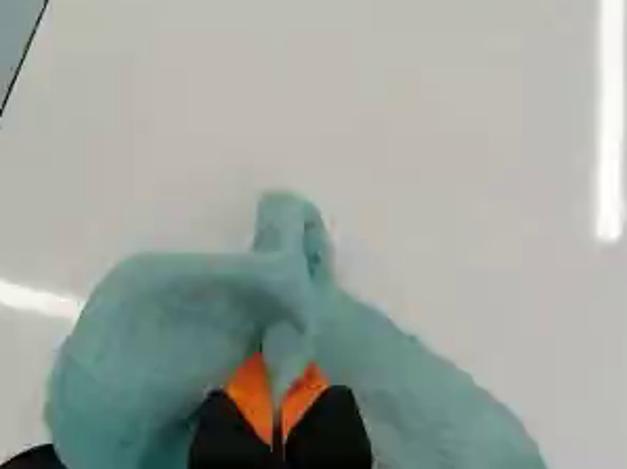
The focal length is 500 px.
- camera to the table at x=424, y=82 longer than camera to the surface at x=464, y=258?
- yes
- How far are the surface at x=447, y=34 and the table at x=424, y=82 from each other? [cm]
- I'd say 4 centimetres.
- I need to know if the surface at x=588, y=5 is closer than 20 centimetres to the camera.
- no
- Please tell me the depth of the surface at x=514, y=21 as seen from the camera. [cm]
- Looks like 31 centimetres.
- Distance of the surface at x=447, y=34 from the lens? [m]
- The camera is 0.31 metres from the surface at x=447, y=34.
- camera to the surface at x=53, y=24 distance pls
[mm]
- About 294 millimetres from the camera.
